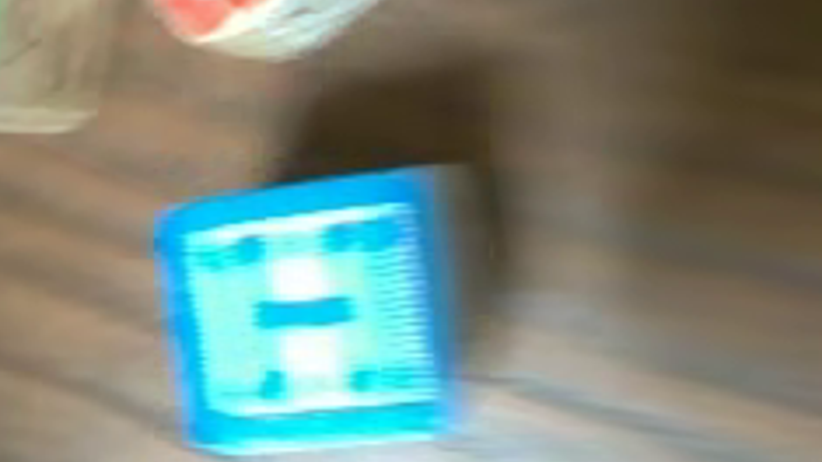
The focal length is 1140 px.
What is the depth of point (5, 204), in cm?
17.0
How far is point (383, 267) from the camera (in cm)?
12.5
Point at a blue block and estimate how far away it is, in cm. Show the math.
Position in the image: (302, 264)
Edges: (172, 327), (451, 300)
Size in pixels = sqrt((451 - 172)^2 + (327 - 300)^2) = 280 px
True size: about 3.3 cm
Distance = focal length * true size / size in pixels = 1140 * 3.3 / 280 = 13.4 cm
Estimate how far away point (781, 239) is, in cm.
14.2
